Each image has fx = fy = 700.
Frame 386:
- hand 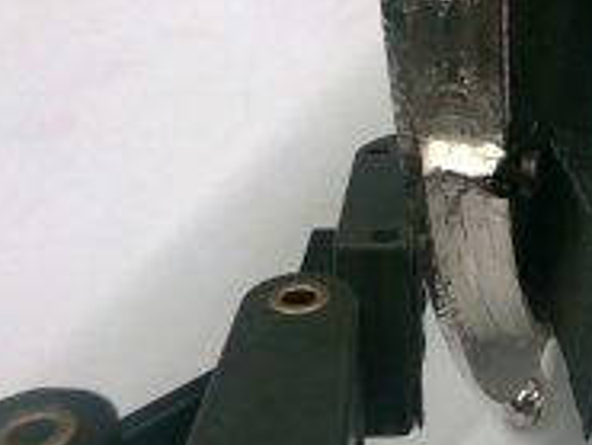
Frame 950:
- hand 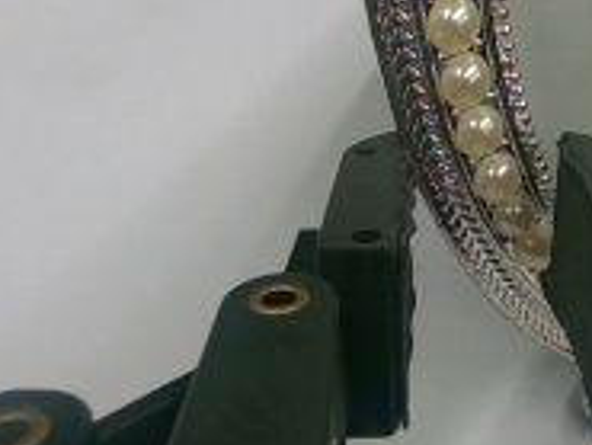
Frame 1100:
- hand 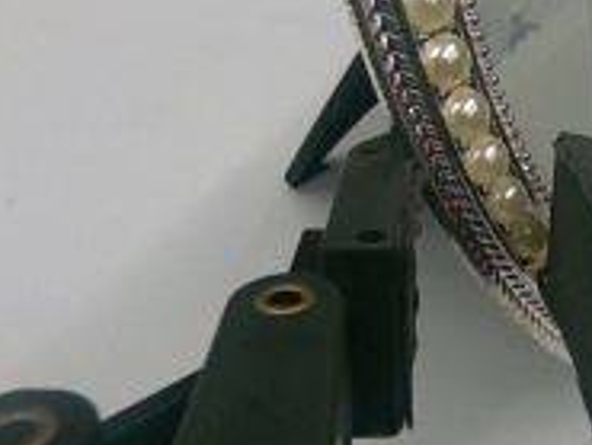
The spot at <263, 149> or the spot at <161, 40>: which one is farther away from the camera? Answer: I think the spot at <161, 40>.
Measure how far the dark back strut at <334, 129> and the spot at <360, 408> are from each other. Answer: The distance is about 0.123 m.
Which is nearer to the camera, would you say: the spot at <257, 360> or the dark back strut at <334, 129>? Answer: The spot at <257, 360>.
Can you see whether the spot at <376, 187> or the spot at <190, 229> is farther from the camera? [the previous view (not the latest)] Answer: The spot at <190, 229> is further away.
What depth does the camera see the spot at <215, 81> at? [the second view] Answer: Looks like 0.214 m.
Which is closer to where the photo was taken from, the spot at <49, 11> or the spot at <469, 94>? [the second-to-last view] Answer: Going with the spot at <469, 94>.
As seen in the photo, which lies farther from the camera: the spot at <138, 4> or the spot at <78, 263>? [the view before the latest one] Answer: The spot at <138, 4> is further away.
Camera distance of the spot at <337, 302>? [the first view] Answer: 0.077 m or so.
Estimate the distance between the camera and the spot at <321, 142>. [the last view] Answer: Somewhere near 0.204 m.
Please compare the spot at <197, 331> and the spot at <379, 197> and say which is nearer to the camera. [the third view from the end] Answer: The spot at <379, 197> is nearer the lens.
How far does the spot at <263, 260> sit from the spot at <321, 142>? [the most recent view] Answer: approx 0.038 m
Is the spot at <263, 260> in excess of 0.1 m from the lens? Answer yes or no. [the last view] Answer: Yes
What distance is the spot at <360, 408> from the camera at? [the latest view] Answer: 0.087 m.
